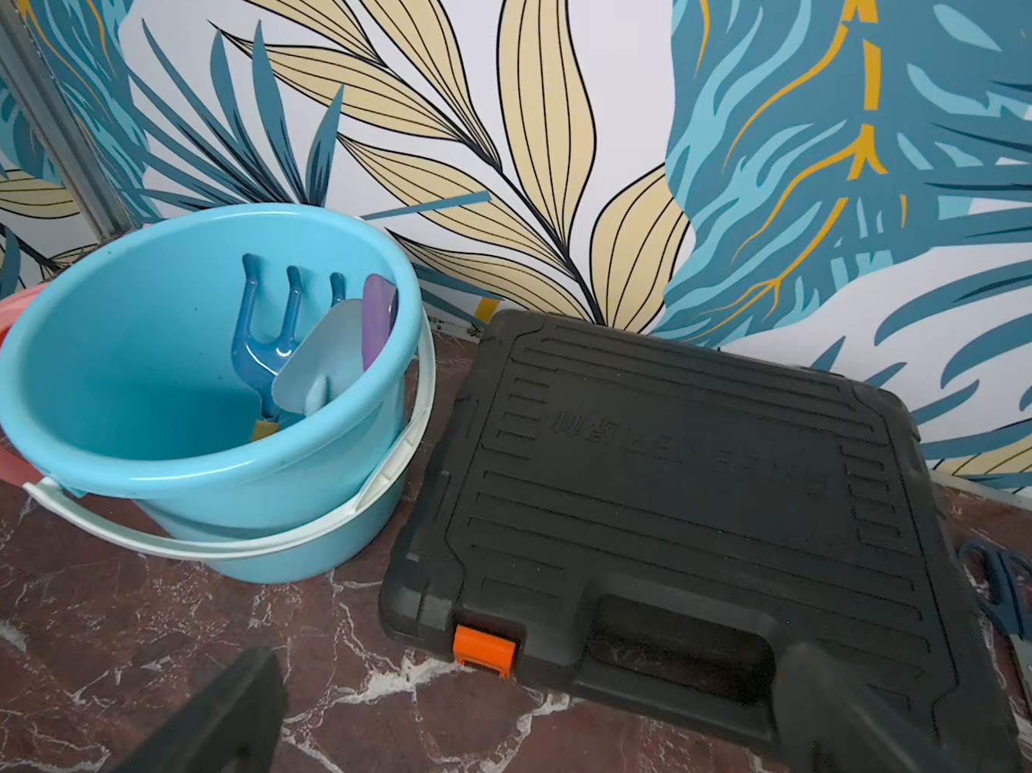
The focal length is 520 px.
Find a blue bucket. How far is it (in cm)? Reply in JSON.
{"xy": [125, 409], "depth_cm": 33.6}
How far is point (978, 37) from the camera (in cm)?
30.9
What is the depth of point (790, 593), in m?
0.317
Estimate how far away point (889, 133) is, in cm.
35.2
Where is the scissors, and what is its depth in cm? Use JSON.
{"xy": [1007, 609], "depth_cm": 38.9}
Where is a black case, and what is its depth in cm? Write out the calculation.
Pixel: (676, 507)
Opposite edges: (432, 458), (976, 613)
Size in the image = √((976 − 432)² + (613 − 458)²) = 566 px
True size ≈ 35.8 cm
Depth = focal length × true size ÷ size in the image = 520 × 35.8 ÷ 566 = 32.9 cm
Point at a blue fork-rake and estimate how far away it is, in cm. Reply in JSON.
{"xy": [258, 357], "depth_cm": 38.0}
